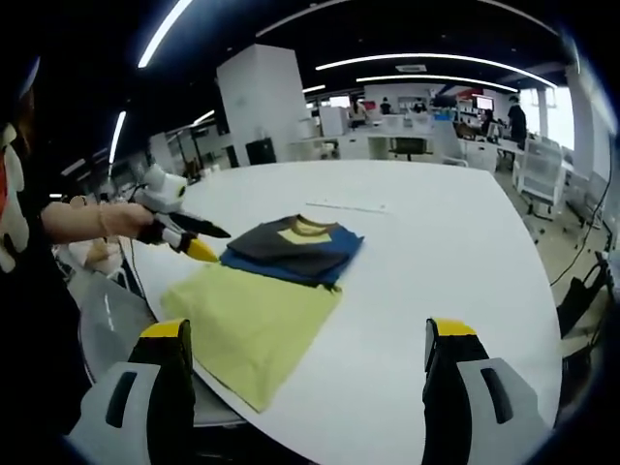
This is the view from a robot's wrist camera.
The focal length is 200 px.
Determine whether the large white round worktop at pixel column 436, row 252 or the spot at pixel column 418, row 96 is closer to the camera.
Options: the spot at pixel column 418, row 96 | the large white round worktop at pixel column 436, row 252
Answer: the large white round worktop at pixel column 436, row 252
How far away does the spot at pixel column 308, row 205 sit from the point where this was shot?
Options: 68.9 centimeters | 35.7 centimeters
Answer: 68.9 centimeters
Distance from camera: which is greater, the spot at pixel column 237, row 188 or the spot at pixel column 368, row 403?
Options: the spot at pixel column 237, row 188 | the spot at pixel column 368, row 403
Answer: the spot at pixel column 237, row 188
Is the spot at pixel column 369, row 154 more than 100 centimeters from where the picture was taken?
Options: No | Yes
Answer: Yes
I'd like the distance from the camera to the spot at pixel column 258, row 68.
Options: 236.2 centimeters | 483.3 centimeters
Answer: 236.2 centimeters
